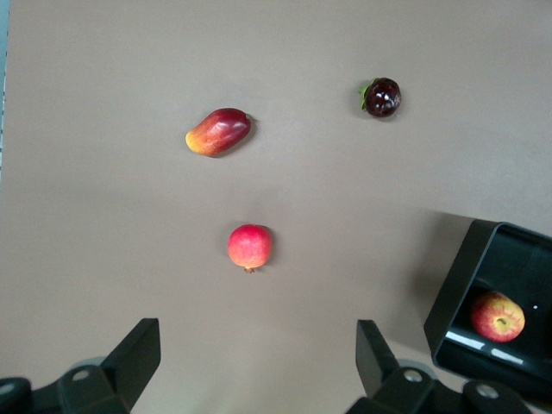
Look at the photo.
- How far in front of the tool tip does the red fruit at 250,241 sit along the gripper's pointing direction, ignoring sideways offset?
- 411 millimeters
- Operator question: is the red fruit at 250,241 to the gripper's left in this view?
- yes
